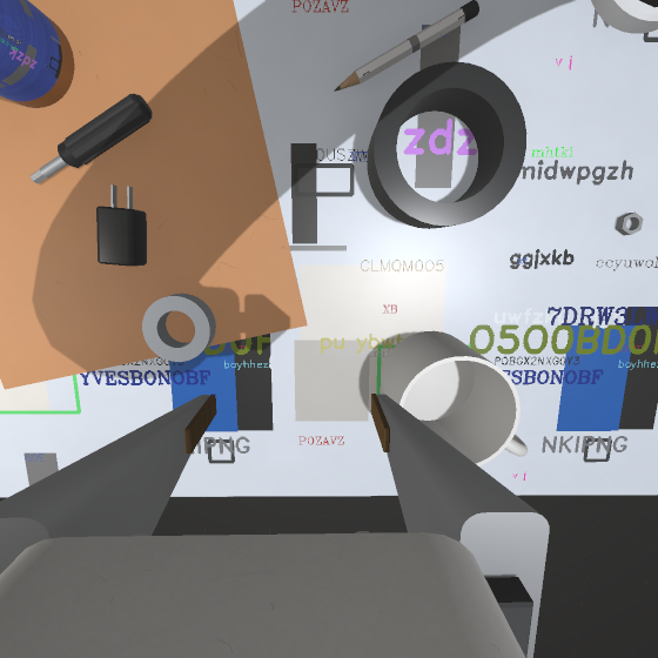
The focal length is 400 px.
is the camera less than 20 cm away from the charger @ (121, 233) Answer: Nope
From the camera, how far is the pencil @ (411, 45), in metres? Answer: Somewhere near 0.302 m.
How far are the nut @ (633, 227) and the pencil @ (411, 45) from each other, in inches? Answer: That's roughly 9.3 in.
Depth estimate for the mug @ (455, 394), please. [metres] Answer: 0.365 m or so.
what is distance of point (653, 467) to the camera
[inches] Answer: 15.2 in, roughly.
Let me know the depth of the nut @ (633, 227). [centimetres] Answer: I'd estimate 33.6 cm.
